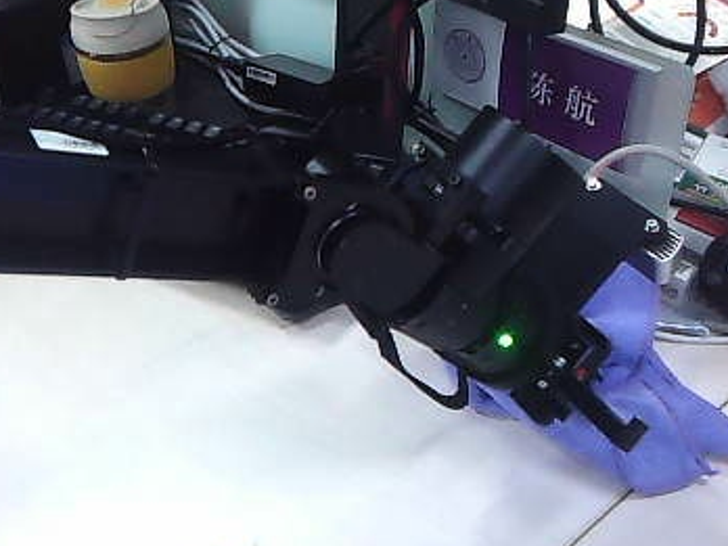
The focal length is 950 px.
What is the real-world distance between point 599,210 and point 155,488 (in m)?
0.29

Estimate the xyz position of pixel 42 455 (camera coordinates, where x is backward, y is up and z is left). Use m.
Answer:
(-0.570, -0.108, 0.191)

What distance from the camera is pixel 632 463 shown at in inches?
21.48

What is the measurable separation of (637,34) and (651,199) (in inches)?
5.91

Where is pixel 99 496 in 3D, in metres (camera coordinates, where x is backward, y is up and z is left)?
(-0.545, -0.126, 0.150)

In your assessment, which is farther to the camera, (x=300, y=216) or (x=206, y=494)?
(x=206, y=494)

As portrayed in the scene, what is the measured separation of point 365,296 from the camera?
41.8 centimetres

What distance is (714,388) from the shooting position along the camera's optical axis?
2.007 feet

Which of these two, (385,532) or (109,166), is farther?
(385,532)

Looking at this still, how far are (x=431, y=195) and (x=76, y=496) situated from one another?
0.28 metres

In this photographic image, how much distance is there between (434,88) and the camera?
2.504 ft

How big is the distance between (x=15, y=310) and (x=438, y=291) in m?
0.36

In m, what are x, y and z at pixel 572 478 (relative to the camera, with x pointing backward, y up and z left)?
(-0.557, -0.115, -0.117)

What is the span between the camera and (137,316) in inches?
26.21

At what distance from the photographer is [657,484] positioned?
547mm

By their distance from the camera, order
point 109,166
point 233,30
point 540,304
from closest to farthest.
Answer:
point 109,166, point 540,304, point 233,30

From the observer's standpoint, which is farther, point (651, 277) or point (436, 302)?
point (651, 277)

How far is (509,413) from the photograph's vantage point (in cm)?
58.2

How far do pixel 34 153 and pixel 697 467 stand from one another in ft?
1.33

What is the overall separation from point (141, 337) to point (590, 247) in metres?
0.31

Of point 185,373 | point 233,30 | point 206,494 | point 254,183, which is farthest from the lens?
point 233,30

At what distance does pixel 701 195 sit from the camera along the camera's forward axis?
2.204ft

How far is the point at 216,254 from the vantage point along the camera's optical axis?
383 mm
